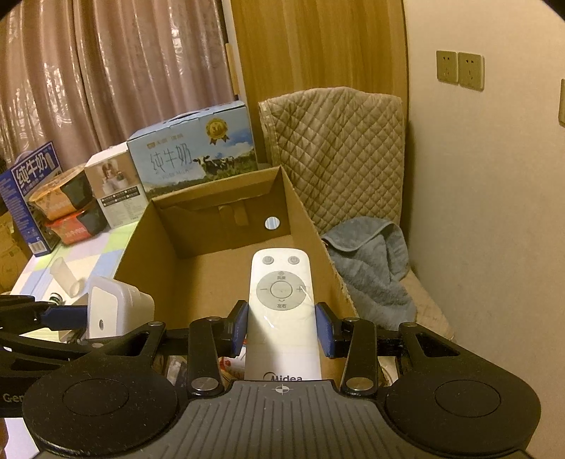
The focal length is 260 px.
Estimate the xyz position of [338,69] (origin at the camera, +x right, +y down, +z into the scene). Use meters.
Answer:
(0.154, -0.487, 0.607)

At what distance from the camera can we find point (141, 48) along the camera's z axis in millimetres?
1011

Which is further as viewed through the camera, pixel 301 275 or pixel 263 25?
pixel 263 25

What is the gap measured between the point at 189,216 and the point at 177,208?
0.024 metres

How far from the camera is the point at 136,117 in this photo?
126.2 cm

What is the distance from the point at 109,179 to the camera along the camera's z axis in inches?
20.07

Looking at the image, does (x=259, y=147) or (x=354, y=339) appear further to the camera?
(x=259, y=147)

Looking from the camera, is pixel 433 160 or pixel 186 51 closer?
pixel 433 160

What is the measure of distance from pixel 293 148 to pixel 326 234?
10.79 inches

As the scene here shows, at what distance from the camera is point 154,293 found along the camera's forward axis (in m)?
0.320

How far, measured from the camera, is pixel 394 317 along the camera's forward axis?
0.623 m

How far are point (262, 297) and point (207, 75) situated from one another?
1527mm

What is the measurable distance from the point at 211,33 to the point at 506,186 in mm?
1495

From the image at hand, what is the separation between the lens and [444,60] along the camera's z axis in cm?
46.4

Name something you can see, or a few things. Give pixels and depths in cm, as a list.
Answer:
- quilted chair [339,152]: 69.5 cm
- night light [113,311]: 13.8 cm
- white Midea remote [281,311]: 13.9 cm
- grey towel [371,261]: 70.7 cm
- box [141,240]: 31.7 cm

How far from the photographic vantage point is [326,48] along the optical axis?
566 millimetres

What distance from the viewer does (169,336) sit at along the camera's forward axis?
0.270 ft

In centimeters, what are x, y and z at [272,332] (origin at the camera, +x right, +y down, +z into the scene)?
(-0.5, 4.5, 13.0)
